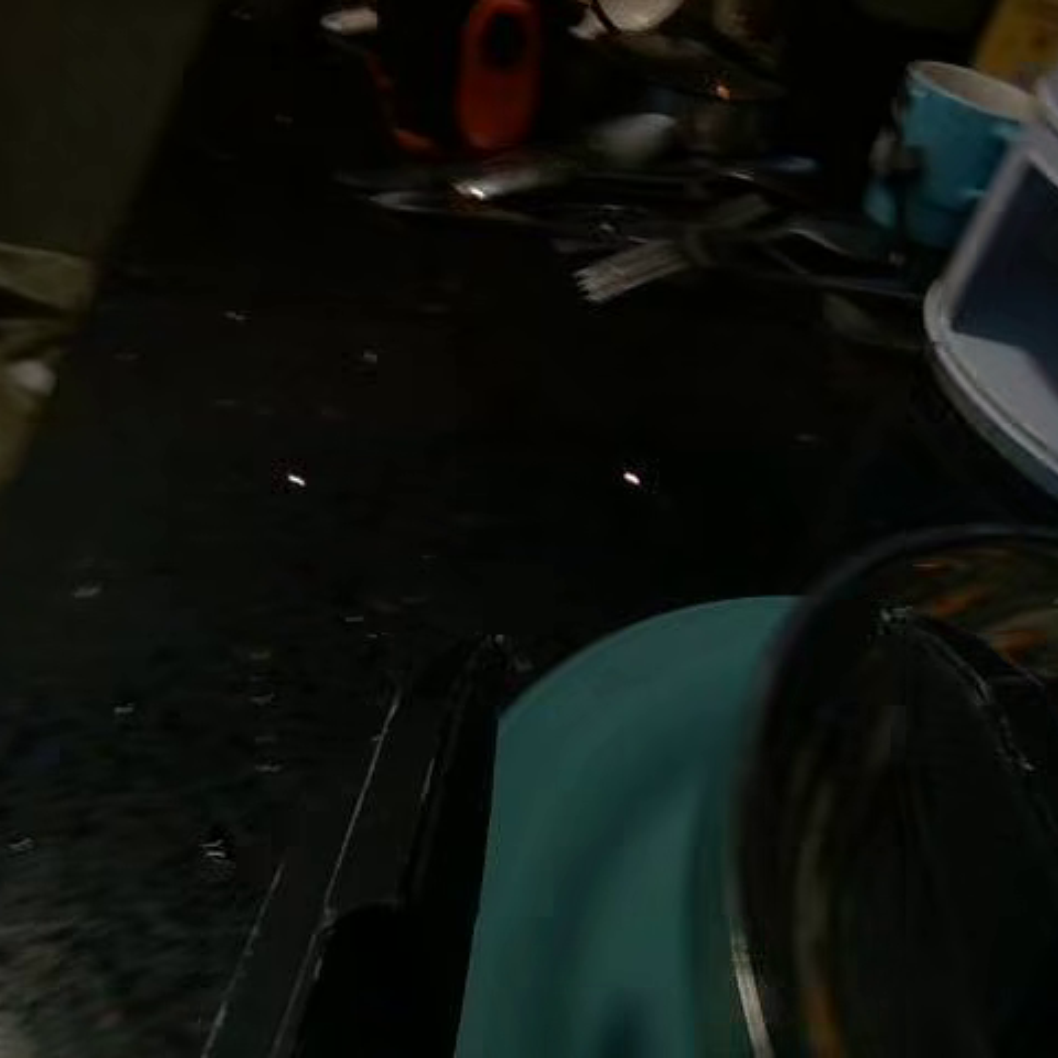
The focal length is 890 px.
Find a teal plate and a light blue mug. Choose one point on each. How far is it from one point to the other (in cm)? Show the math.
Teal plate: pixel (611, 748), depth ≈ 20.7 cm
Light blue mug: pixel (959, 115), depth ≈ 46.3 cm
Gap across the image ≈ 32.1 cm
Depth gap = 46.3 - 20.7 = 25.6 cm
Straight-line distance = sqrt(gap across the image^2 + depth gap^2) = sqrt(32.1^2 + 25.6^2) = 41.1 cm
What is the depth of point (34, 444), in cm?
28.3
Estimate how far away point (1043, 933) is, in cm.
6.9
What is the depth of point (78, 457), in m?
0.28
